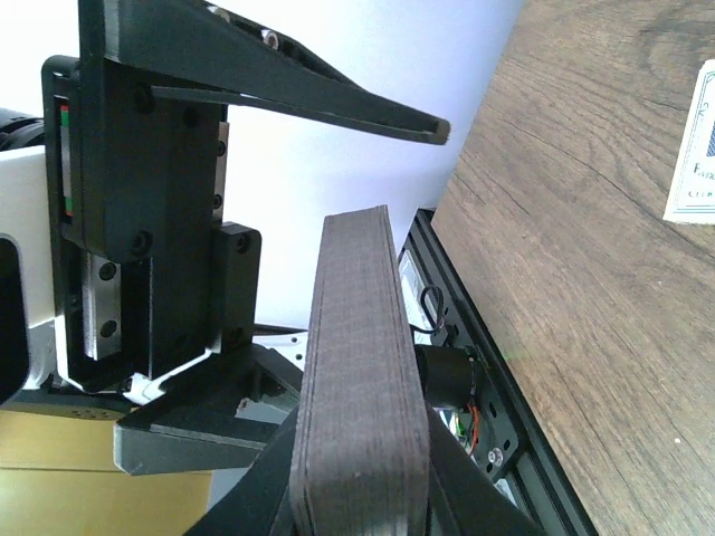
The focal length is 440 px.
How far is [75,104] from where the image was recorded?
0.11 m

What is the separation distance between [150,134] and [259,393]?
0.344ft

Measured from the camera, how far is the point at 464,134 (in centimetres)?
62.8

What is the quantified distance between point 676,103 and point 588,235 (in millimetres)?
104

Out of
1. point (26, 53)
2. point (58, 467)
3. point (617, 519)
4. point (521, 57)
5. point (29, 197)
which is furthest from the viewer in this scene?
point (58, 467)

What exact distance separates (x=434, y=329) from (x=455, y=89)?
32.5 centimetres

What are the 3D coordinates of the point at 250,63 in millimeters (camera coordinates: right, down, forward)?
(-23, -46, 97)

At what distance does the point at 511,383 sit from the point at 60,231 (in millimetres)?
381

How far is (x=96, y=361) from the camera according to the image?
0.14 meters

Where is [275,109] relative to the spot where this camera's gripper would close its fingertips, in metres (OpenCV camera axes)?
(-0.020, -0.071, 0.005)

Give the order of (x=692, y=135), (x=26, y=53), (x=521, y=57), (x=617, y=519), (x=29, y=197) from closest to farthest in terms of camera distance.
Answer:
(x=29, y=197) < (x=692, y=135) < (x=617, y=519) < (x=521, y=57) < (x=26, y=53)

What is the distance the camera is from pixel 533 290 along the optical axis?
39.3 cm

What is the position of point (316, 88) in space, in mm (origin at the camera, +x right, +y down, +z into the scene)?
(-9, -41, 98)

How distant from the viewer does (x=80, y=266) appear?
132 mm

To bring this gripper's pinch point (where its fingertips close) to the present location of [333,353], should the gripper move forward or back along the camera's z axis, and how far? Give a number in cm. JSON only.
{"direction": "back", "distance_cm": 2.6}

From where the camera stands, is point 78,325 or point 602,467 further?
point 602,467

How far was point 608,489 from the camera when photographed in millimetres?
288

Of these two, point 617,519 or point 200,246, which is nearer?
point 200,246

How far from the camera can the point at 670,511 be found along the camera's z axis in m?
0.25

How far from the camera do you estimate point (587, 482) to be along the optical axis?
1.001 ft

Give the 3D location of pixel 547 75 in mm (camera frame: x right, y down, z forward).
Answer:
(187, -187, 419)

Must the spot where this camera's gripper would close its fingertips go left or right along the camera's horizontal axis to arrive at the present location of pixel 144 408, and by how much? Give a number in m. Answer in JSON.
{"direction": "left", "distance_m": 0.070}

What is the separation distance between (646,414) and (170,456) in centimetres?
27.8

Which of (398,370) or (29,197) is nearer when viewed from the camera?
(398,370)

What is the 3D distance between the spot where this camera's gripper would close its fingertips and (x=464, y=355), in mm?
371

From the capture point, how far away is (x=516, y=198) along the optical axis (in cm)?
43.9

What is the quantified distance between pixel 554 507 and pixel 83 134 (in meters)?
0.38
